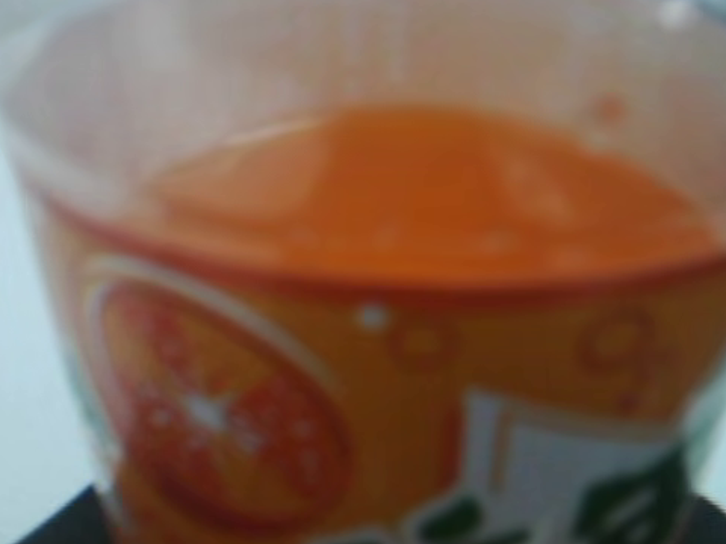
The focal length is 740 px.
(1) Distance from camera to pixel [18, 351] minus distance to pixel [20, 481]: what is it?
Solution: 0.042 m
(2) What is the depth value of pixel [55, 479]?
Solution: 0.209 m
(3) Give me the range from the camera to pixel [17, 398].
Solution: 0.234 m
(4) Please give distance of pixel [17, 398] from pixel [55, 479].
Solution: 0.038 m
